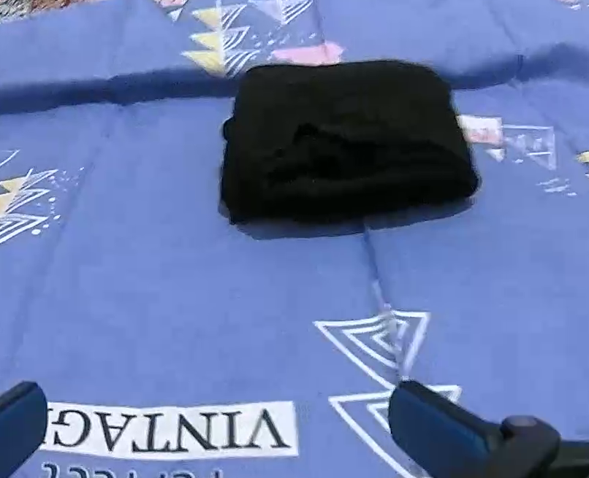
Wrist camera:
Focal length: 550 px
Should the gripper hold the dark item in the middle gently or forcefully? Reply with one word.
Gently
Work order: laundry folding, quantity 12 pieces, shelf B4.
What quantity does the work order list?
The work order lists 12 pieces.
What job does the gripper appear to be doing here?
It seems to be folding or handling a piece of cloth.
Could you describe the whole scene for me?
A folded black cloth item lies on a blue fabric printed with white and yellow triangles, some pink shapes and upside-down lettering. Two dark gripper fingers reach in from the bottom left and bottom right corners.
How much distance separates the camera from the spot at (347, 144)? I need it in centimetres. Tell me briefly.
Maybe 40.8cm.
